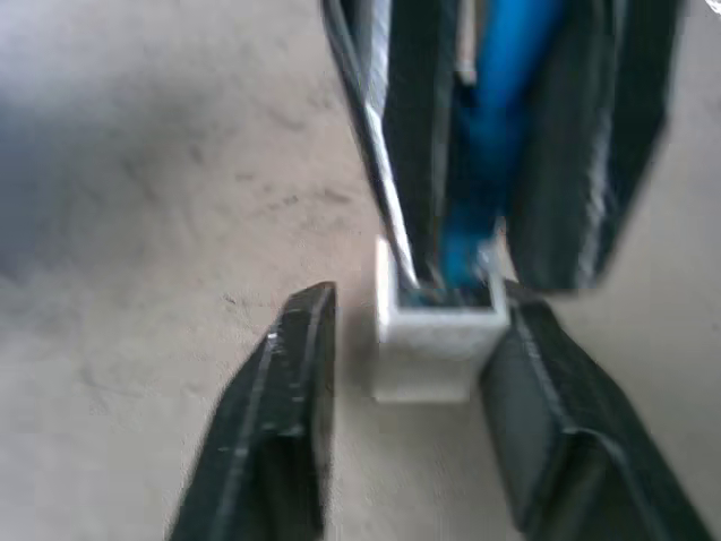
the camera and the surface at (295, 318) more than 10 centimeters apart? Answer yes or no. No
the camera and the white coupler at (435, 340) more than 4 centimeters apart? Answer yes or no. Yes
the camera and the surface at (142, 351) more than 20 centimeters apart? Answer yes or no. No
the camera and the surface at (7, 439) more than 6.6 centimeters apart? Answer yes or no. Yes
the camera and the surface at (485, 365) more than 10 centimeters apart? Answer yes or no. No
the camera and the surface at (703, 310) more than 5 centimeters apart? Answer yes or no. Yes
